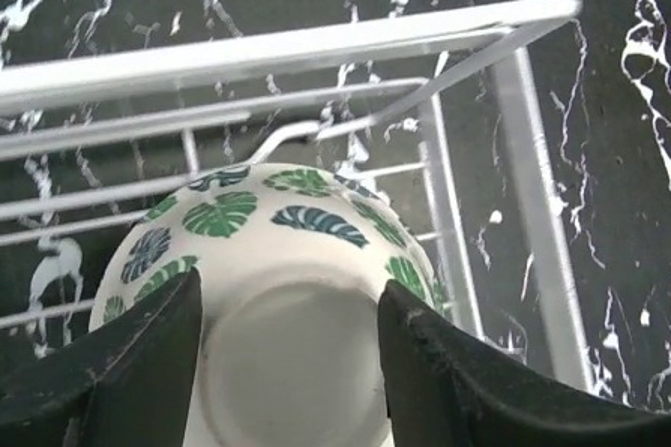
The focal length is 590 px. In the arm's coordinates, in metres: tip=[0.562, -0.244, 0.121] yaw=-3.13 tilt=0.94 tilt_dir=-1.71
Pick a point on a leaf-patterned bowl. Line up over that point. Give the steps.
Leaf-patterned bowl: at (296, 248)
Spot straight below the gripper: (287, 288)
Offset right in the image ≈ 0.001 m
Offset up in the image ≈ 0.011 m
Image right, in the arm's axes = (cos(yaw), sin(yaw)) = (cos(-3.13), sin(-3.13)) = (-1.000, -0.012)
Image up, in the arm's axes = (-sin(yaw), cos(yaw)) = (0.012, -1.000)
Move = offset right × image right + offset up × image up = 0.001 × (-1.000, -0.012) + 0.011 × (0.012, -1.000) = (-0.001, -0.011) m
Target = tip + move = (0.562, -0.244) + (-0.001, -0.011) = (0.561, -0.255) m
Distance to move = √((-0.001)² + (-0.011)²) = 0.011 m
Lined up before the move (within 0.02 m)? 0.011 < 0.02, so yes
